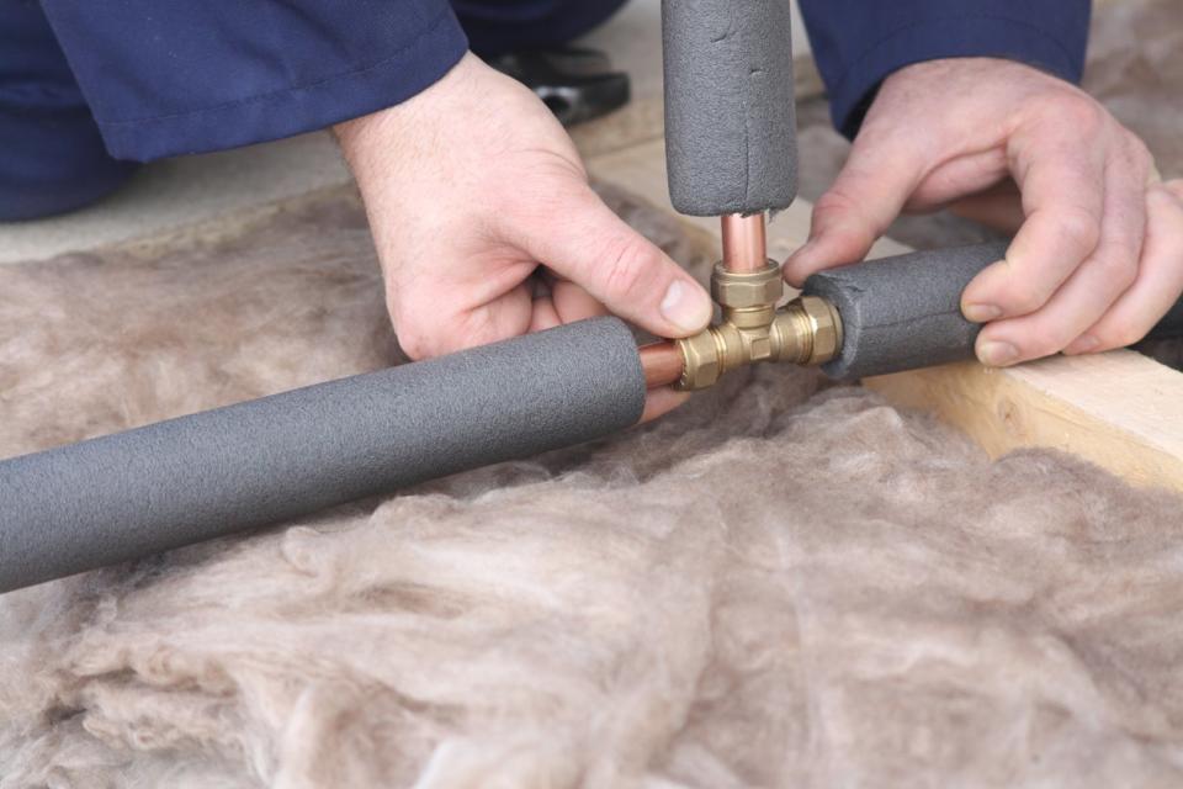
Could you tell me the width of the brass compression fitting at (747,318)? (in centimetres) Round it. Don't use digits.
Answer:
six centimetres
